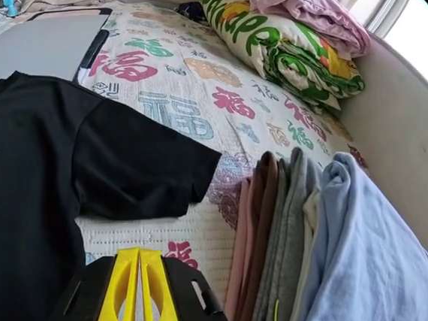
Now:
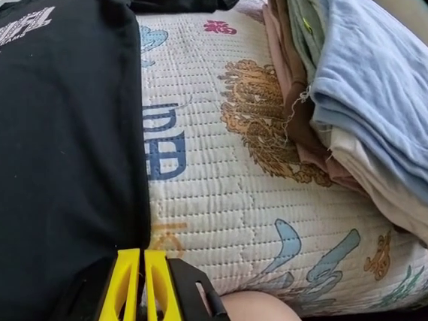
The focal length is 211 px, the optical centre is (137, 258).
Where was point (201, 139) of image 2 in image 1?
out of view
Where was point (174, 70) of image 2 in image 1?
out of view
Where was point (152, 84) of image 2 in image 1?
out of view
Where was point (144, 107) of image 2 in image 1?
out of view
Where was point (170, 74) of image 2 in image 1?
out of view
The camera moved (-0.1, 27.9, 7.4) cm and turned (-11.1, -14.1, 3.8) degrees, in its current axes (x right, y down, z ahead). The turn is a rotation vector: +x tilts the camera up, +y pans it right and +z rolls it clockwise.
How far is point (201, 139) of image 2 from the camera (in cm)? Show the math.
Match in image 1: out of view, so can't triangulate
Depth by eye ≈ 16.7 cm
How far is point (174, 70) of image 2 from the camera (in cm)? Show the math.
Match in image 1: out of view, so can't triangulate
Depth by eye ≈ 17.9 cm
